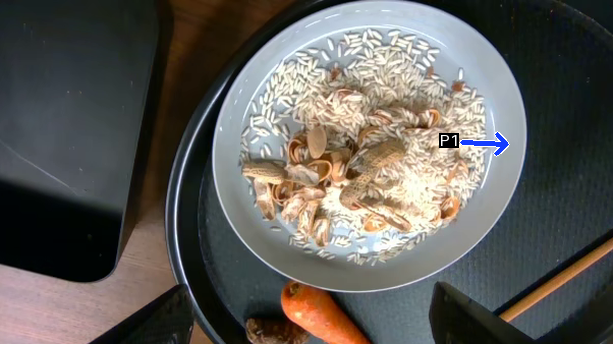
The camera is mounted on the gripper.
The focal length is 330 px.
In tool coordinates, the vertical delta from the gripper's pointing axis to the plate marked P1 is 0.3 centimeters up.
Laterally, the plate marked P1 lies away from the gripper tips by 12.3 centimeters to the right.
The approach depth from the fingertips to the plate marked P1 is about 12.8 centimeters.
